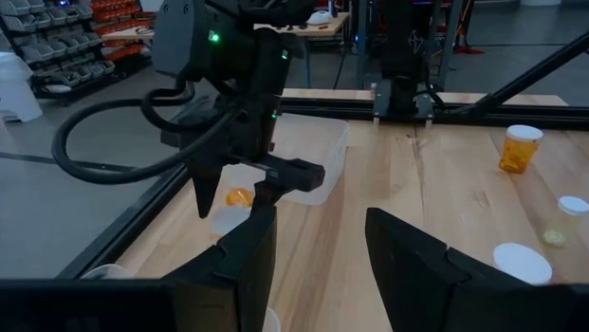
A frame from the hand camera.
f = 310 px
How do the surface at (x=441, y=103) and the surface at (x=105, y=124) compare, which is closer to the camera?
The surface at (x=441, y=103).
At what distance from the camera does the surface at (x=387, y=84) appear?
About 68.4 cm.
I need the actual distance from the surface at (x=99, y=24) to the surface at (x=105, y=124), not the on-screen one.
About 165.8 cm.
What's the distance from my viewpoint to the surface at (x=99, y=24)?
About 376.1 cm.
